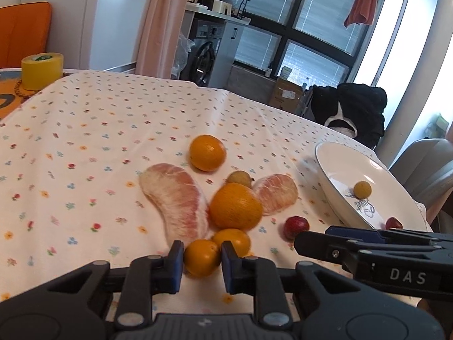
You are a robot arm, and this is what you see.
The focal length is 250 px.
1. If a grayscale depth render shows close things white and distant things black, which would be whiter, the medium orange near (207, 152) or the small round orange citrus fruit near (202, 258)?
the small round orange citrus fruit
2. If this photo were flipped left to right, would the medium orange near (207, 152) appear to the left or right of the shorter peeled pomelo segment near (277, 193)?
right
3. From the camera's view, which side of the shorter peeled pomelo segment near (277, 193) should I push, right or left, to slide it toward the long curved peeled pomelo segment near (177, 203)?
right
